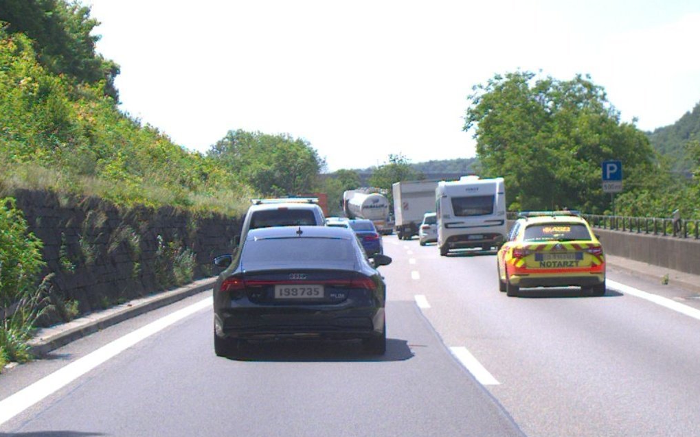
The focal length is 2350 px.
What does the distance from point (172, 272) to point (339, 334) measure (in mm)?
21468

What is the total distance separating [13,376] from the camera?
22.0m

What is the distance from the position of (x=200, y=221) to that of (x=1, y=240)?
98.1 feet

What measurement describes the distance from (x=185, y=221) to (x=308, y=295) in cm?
2753

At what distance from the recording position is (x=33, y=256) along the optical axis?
1030 inches

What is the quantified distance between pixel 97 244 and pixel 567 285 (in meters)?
9.68

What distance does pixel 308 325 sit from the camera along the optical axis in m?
24.2

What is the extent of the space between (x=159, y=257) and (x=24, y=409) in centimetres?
2444

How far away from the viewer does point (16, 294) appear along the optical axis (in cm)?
2552

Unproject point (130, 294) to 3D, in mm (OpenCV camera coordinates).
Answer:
(-3502, 1205, 37464)

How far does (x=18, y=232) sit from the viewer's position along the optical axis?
85.6 ft

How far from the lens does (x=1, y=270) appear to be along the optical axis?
82.1ft

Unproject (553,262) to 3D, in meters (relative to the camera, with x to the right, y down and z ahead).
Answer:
(3.58, 0.77, 41.71)

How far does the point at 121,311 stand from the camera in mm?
34240

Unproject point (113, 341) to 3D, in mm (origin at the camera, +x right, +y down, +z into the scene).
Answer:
(-2867, 1481, 28406)

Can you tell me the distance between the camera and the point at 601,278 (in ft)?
138

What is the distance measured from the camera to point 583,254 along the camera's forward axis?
137 feet
